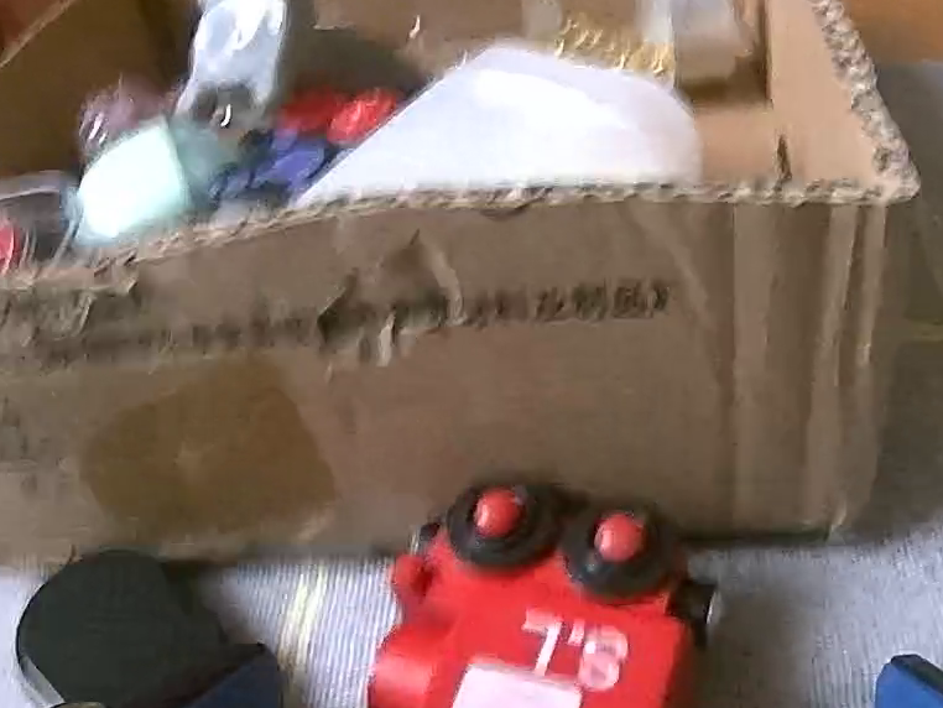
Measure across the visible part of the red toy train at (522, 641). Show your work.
Real size ≈ 4.7 cm
Opposite edges: (399, 609), (685, 685)
Apparent size = sqrt((685 - 399)^2 + (685 - 609)^2) = 296 px
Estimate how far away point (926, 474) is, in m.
0.18
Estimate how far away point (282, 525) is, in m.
0.17
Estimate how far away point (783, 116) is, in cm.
23.3
